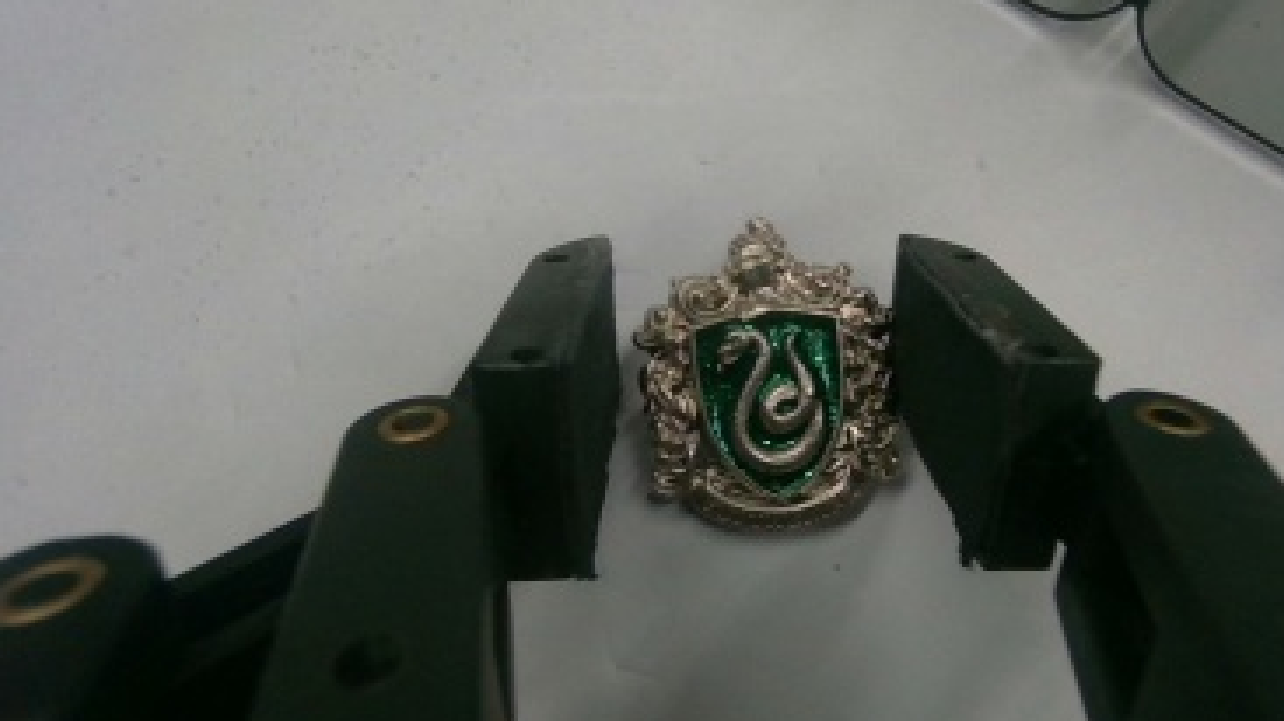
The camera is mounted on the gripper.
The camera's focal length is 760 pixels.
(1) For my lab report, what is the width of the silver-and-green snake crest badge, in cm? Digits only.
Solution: 3
